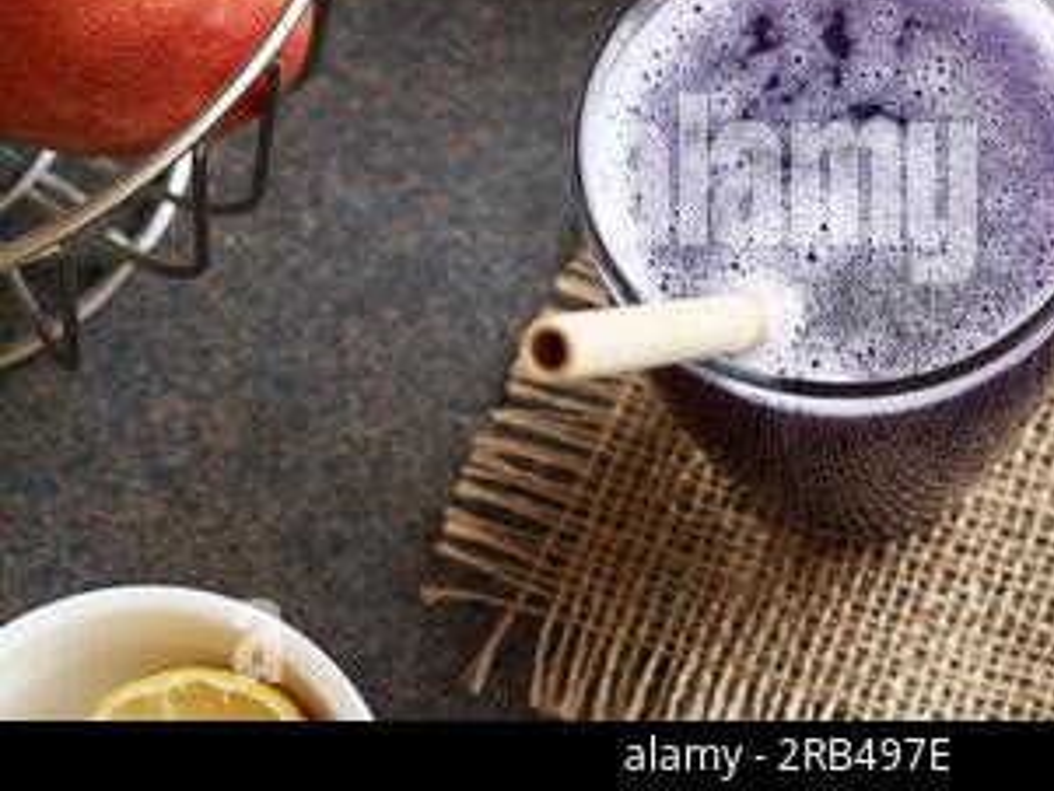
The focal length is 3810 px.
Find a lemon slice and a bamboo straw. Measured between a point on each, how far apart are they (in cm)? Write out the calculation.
Lemon slice: at (197, 698), depth ~ 68.5 cm
Bamboo straw: at (646, 337), depth ~ 61.0 cm
Gap in the image plane ~ 10.7 cm
Depth gap = 68.5 - 61.0 = 7.5 cm
Distance = sqrt(gap in the image plane**2 + depth gap**2) = sqrt(10.7**2 + 7.5**2) = 13.1 cm
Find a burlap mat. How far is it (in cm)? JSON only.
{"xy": [961, 589], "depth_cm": 74.5}
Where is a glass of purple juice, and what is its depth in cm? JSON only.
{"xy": [859, 197], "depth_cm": 67.1}
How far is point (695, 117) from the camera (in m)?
0.679
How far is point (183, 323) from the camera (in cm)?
76.9
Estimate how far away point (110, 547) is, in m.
0.754
